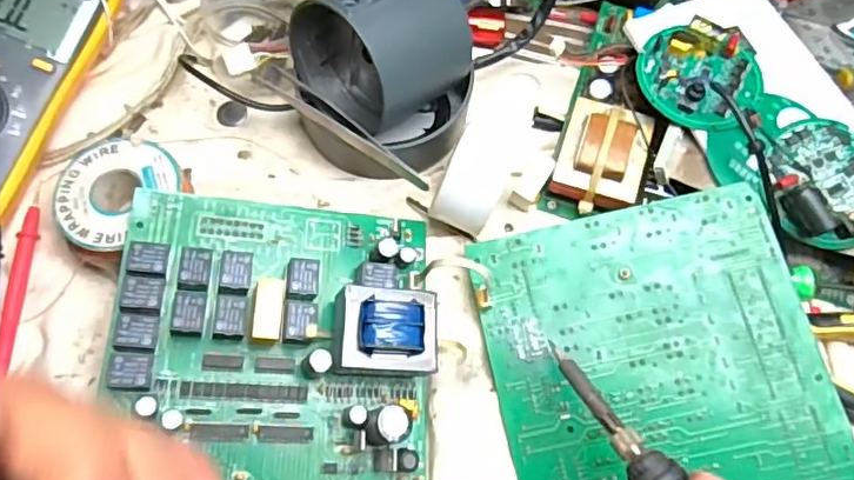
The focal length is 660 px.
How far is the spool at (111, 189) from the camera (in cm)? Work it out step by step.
Edge pixels: (63, 238), (157, 144)
True span ~ 7.6 cm
Span in the image = sqrt((157 - 63)**2 + (238 - 144)**2) = 133 px
Depth = focal length * true span / span in the image = 660 * 7.6 / 133 = 37.7 cm
